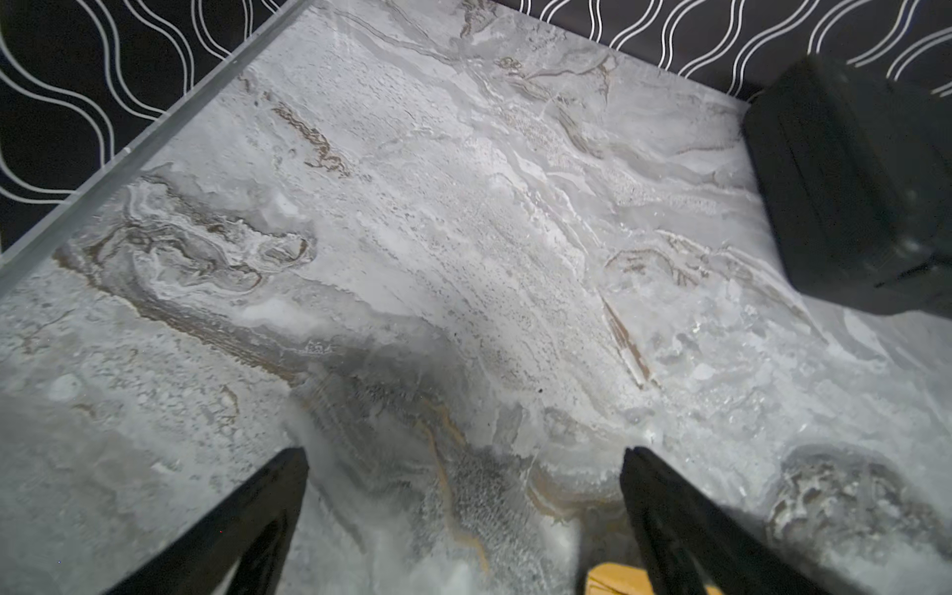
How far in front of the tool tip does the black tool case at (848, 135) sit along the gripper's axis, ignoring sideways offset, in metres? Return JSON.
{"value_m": 0.181}
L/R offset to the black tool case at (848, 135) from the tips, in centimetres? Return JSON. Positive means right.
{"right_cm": 25.9}
